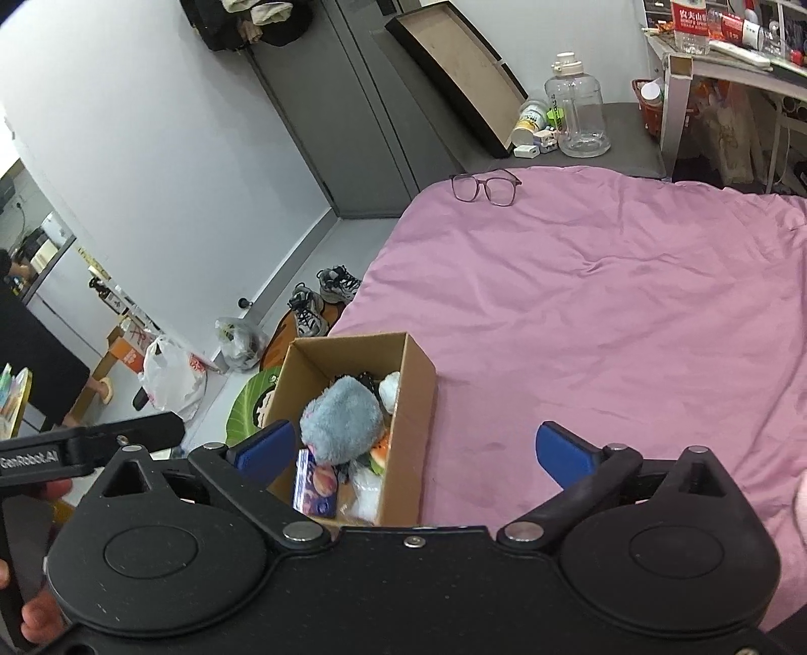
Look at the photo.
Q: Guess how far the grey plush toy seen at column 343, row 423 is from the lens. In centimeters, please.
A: 35.7 cm.
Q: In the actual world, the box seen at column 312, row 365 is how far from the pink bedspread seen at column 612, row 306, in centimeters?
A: 37.8 cm.
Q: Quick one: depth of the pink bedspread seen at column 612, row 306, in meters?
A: 0.413 m.
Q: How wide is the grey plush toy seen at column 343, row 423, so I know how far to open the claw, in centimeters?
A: 8.6 cm.
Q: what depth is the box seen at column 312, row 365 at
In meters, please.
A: 0.460 m.
